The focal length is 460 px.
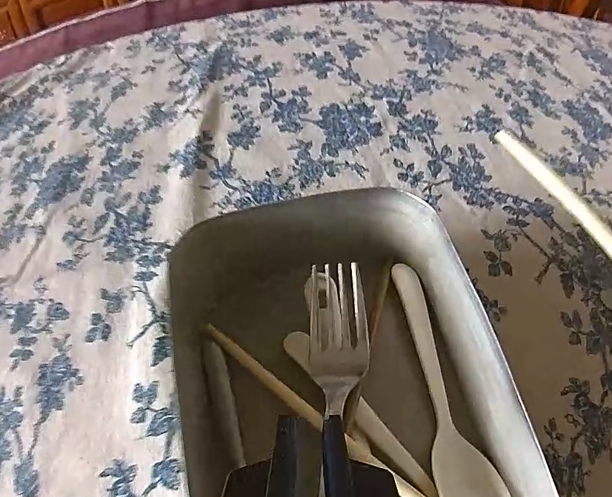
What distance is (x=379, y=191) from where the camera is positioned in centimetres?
21.1

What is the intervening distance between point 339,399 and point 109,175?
0.241m

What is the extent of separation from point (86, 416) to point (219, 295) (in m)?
0.093

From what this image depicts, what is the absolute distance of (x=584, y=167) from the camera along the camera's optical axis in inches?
12.08

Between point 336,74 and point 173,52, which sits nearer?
point 336,74

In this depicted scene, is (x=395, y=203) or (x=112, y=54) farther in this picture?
(x=112, y=54)

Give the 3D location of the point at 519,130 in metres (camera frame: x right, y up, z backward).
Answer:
(0.171, 0.101, -0.335)

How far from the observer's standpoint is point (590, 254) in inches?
9.90

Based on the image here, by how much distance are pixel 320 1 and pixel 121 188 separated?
2.308 feet

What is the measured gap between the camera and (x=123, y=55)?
18.47 inches

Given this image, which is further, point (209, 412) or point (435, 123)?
point (435, 123)

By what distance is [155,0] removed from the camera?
3.049ft

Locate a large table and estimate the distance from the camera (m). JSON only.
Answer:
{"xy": [87, 272], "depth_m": 0.259}

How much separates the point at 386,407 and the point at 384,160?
17.7 cm

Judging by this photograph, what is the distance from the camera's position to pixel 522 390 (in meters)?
0.198

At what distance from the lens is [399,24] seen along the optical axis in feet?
1.553

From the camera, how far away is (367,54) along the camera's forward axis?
0.420 metres

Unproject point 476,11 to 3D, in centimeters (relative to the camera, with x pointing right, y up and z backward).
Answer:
(22.0, 32.2, -51.6)
